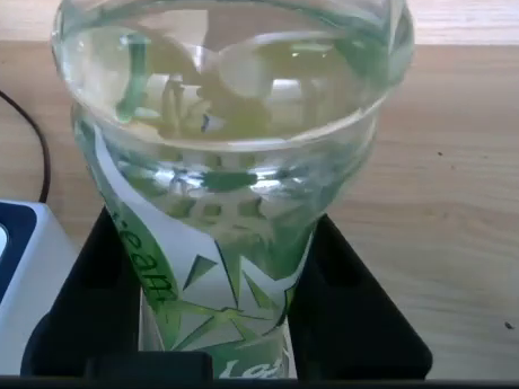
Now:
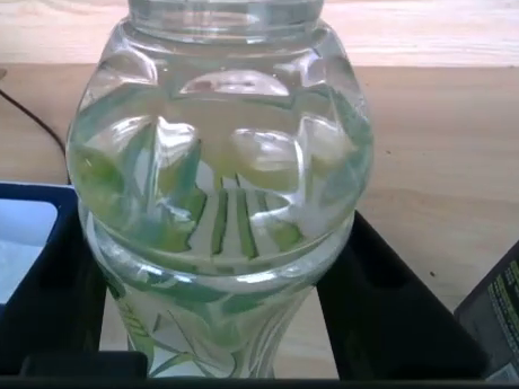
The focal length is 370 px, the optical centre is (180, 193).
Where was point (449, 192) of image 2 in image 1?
out of view
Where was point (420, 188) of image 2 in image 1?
[483, 202]
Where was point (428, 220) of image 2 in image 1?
[496, 246]
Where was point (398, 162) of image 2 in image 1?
[453, 167]
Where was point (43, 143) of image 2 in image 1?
[22, 135]
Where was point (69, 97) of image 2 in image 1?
[55, 80]
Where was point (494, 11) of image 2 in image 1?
out of view
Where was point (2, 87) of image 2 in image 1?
out of view
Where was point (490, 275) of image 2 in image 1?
out of view
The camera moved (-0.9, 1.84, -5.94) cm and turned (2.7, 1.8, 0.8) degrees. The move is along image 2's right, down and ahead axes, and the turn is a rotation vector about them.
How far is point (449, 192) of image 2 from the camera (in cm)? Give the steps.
Match in image 1: out of view, so can't triangulate
Depth: about 29.6 cm
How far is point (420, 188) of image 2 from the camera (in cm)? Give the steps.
Match in image 1: (483, 202)
Lens distortion: small
Corrected for the turn = (483, 202) rotated by (-2.7, -1.8, -0.8) degrees = (465, 215)
Shift in x = 465 - 420 = 45 px
Pixels from centre = 465 - 180 = 285 px
Depth = (focal length * move right - pixels from centre * move ahead) / shift = (370 * (-0.9) - 285 * (-5.94)) / 45 = (-333 - (-1692.9)) / 45 = 1359.9 / 45 = 30.2 cm
